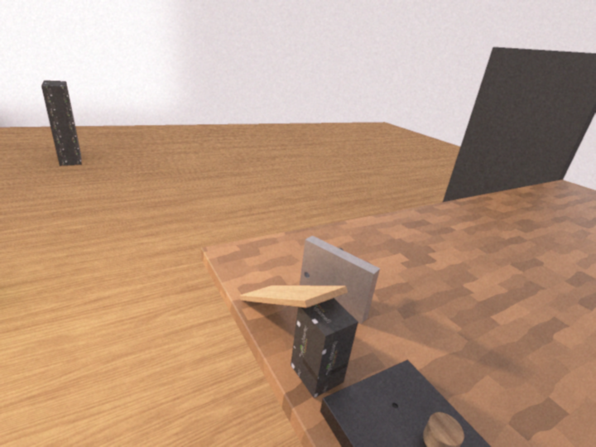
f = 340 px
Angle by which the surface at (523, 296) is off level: 0 deg
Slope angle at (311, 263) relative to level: 90 deg
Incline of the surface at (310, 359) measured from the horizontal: 90 deg
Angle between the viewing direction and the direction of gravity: 63 deg
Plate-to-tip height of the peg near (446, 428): 0.022 meters
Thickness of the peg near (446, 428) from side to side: 0.034 meters
